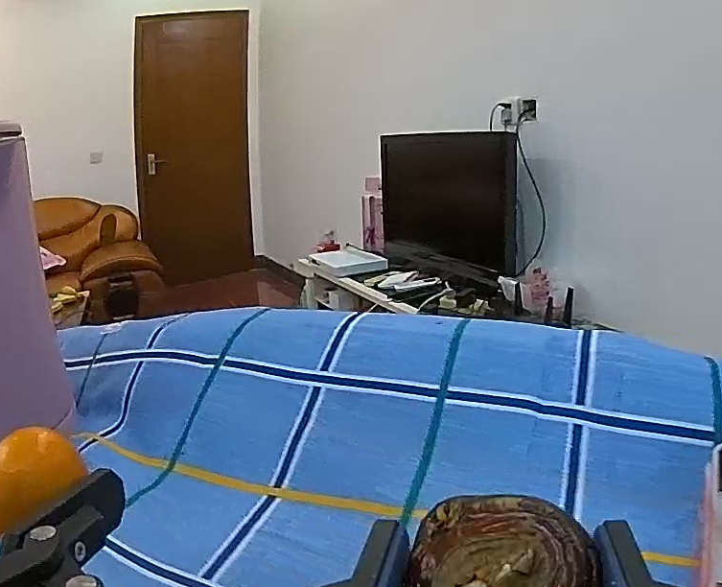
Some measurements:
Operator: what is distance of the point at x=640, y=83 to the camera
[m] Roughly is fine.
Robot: Close to 1.34 m.
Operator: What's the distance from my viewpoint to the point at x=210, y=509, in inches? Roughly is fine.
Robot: It's roughly 12 in from the lens.
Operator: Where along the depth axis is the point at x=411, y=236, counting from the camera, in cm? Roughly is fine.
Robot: About 221 cm from the camera.
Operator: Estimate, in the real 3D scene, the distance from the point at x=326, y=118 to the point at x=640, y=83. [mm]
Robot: ~2108 mm
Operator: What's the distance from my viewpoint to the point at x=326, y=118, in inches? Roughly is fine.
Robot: I'd say 126 in.
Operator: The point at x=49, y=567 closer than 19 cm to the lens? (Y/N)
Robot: Y
